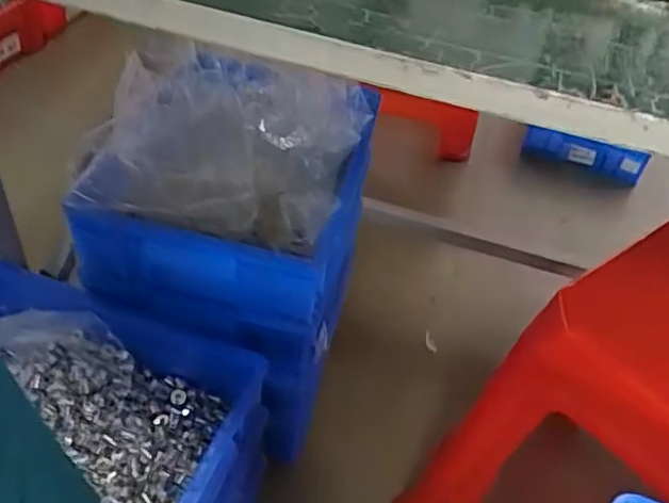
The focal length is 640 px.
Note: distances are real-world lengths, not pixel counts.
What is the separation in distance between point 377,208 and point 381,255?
92mm

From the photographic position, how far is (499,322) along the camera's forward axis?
1.110m

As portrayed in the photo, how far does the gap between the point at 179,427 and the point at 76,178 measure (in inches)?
11.44

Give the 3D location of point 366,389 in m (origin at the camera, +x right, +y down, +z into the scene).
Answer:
(0.064, 0.270, 1.259)

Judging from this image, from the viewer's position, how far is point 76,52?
1.463 m

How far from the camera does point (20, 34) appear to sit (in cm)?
147.1

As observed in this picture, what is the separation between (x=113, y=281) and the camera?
0.752m

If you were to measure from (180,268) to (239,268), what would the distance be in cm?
7.1

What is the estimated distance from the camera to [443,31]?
0.405 m

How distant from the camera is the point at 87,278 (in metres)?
0.753

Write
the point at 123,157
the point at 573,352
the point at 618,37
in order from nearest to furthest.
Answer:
the point at 618,37 < the point at 573,352 < the point at 123,157

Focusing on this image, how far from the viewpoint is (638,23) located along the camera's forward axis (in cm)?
44.7

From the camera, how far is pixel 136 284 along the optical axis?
2.459ft

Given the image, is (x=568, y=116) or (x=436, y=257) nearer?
(x=568, y=116)

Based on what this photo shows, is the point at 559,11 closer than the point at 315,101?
Yes

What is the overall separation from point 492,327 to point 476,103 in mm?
837

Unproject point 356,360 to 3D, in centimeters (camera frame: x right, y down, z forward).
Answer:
(4.3, 21.4, 125.9)

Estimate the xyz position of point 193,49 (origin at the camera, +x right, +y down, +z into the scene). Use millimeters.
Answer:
(-192, -274, 875)

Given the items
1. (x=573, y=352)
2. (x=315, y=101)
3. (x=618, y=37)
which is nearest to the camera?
(x=618, y=37)

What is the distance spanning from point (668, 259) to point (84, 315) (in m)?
0.628

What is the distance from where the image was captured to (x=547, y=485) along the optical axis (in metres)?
0.800

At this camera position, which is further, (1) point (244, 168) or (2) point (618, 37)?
(1) point (244, 168)

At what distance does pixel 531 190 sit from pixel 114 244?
44.71 inches
